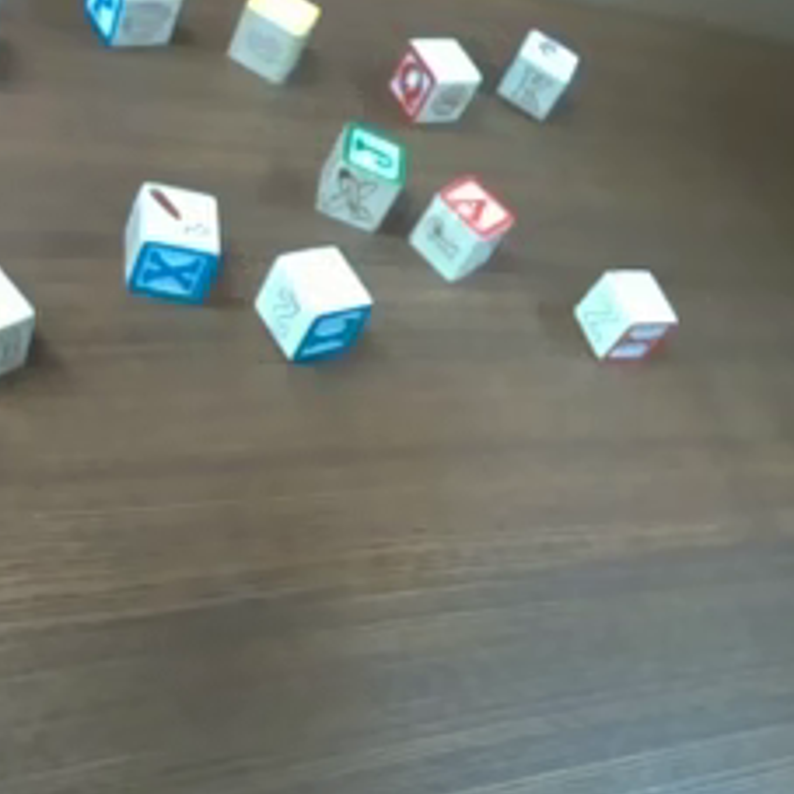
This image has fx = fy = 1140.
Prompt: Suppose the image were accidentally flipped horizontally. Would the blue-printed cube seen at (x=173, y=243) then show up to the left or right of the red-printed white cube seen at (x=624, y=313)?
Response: right

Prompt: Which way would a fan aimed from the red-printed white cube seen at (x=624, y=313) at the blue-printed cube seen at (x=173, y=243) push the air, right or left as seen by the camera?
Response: left

